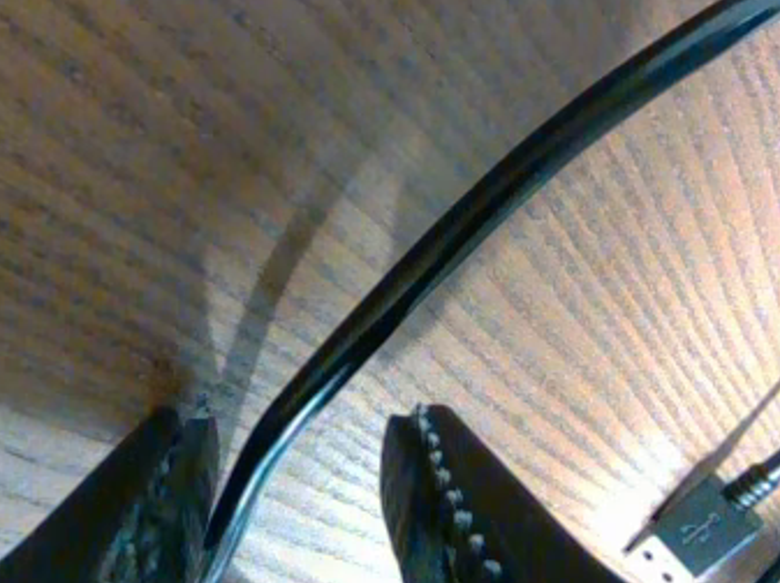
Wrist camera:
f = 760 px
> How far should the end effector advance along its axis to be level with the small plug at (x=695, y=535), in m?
0.061 m.
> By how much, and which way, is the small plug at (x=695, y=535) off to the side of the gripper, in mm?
104 mm right.
